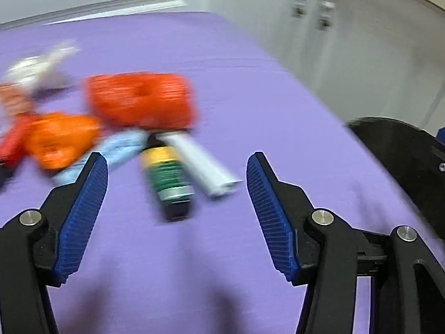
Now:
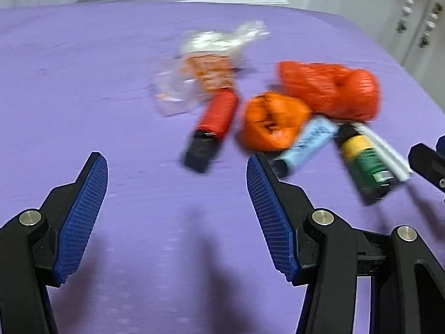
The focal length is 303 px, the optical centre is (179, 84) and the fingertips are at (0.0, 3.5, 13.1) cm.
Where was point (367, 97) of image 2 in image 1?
[173, 103]
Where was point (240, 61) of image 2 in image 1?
[59, 82]
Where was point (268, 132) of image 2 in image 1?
[46, 152]
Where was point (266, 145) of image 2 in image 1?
[45, 165]
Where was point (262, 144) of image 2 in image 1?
[43, 164]
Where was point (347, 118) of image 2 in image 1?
[157, 127]
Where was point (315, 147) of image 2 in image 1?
[114, 162]
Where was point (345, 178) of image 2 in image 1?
[145, 195]
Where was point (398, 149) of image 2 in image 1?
[220, 157]
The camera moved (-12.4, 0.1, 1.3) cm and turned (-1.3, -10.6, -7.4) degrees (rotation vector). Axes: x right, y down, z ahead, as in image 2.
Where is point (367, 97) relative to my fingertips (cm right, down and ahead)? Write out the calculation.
Match in image 1: (173, 103)
Lens distortion: too large to triangulate
Estimated depth ≈ 21.9 cm
Right of the camera ≈ 15.8 cm
Down from the camera ≈ 1.1 cm
From the fingertips = (right, down, depth) − fingertips = (15.8, 1.1, 21.9) − (0.0, 3.5, 13.1) = (15.8, -2.4, 8.8) cm
Between the fingers? no
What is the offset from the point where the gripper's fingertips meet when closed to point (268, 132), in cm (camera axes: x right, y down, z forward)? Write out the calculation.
Match in image 1: (46, 152)
Lens distortion: too large to triangulate
Estimated depth ≈ 20.2 cm
Right of the camera ≈ 6.2 cm
Down from the camera ≈ 3.3 cm
From the fingertips = (right, down, depth) − fingertips = (6.2, 3.3, 20.2) − (0.0, 3.5, 13.1) = (6.2, -0.2, 7.1) cm
Between the fingers? no
